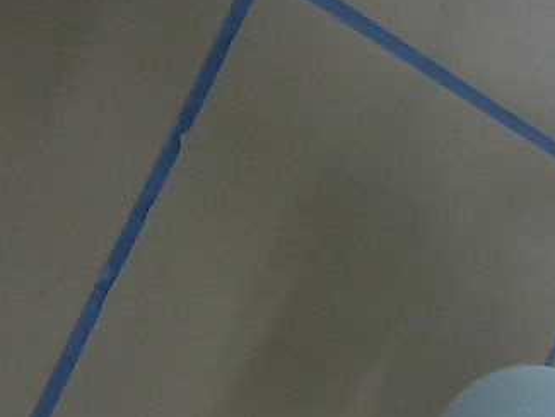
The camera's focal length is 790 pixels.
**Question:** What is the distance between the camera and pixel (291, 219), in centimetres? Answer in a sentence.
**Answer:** The z-distance from the camera to pixel (291, 219) is 47.8 cm.

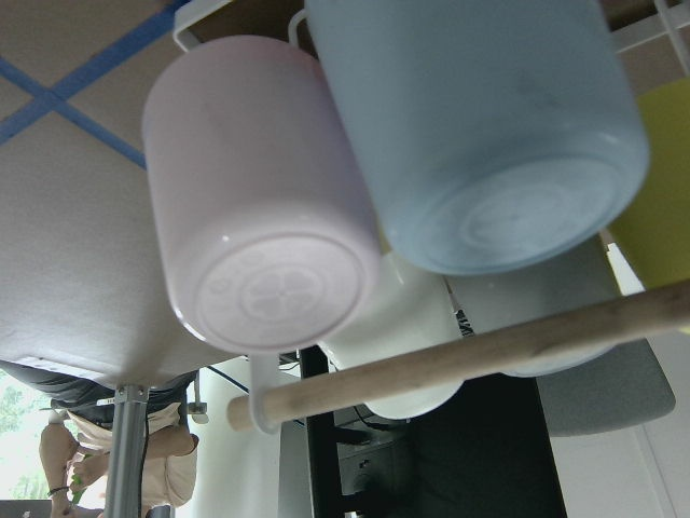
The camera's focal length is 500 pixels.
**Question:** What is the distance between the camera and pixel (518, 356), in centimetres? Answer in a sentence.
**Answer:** The z-distance from the camera to pixel (518, 356) is 15.8 cm.

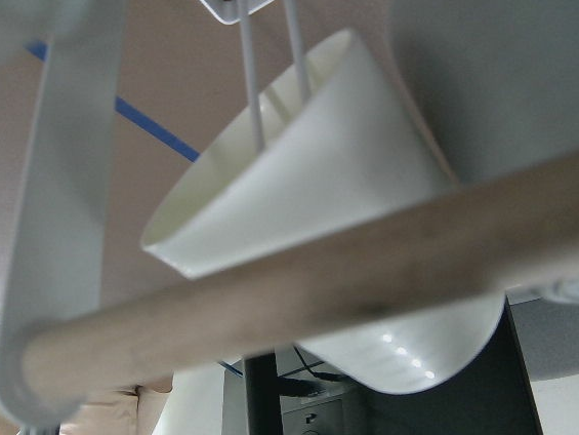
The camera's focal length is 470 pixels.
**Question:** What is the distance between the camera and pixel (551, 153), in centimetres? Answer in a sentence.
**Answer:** The z-distance from the camera to pixel (551, 153) is 11.2 cm.

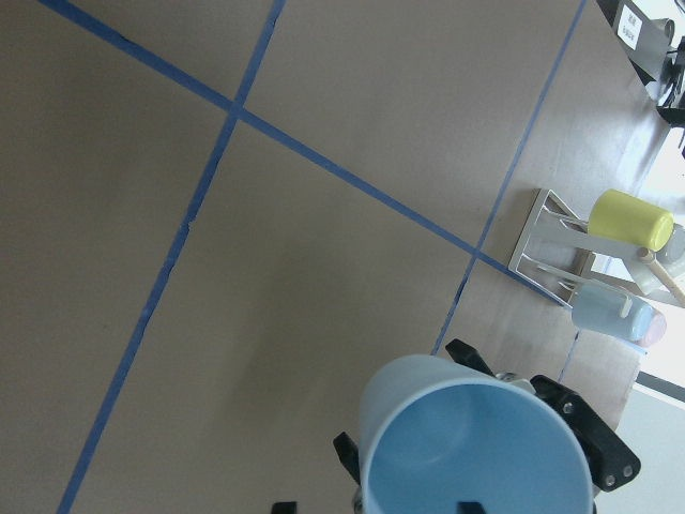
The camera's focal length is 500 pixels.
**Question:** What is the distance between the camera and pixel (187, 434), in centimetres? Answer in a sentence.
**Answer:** The z-distance from the camera to pixel (187, 434) is 46.9 cm.

